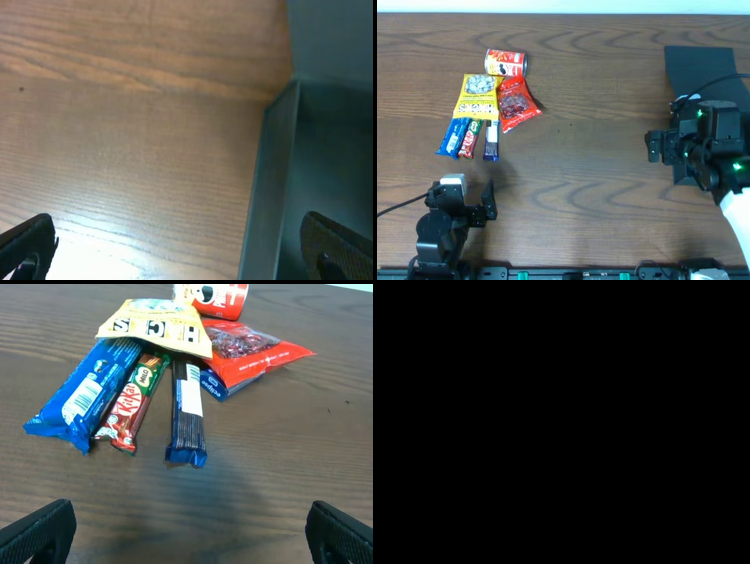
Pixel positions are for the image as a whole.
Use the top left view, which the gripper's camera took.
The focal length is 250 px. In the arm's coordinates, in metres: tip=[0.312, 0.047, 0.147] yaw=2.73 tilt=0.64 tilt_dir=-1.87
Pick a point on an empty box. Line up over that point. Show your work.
Empty box: pixel (364, 156)
Spot straight below the gripper: (187, 207)
Error right in the image ≈ 0.172 m
Error up in the image ≈ 0.049 m
Image right, in the arm's axes = (cos(yaw), sin(yaw)) = (cos(2.73), sin(2.73)) = (-0.916, 0.400)
Image up, in the arm's axes = (-sin(yaw), cos(yaw)) = (-0.400, -0.916)
Move = error right × image right + error up × image up = 0.172 × (-0.916, 0.400) + 0.049 × (-0.400, -0.916) = (-0.177, 0.024) m
Target = tip + move = (0.312, 0.047) + (-0.177, 0.024) = (0.135, 0.071) m
Length of the move = √((-0.177)² + 0.024²) = 0.179 m
Already lined up (within 0.02 m)? 0.179 ≥ 0.02, so no
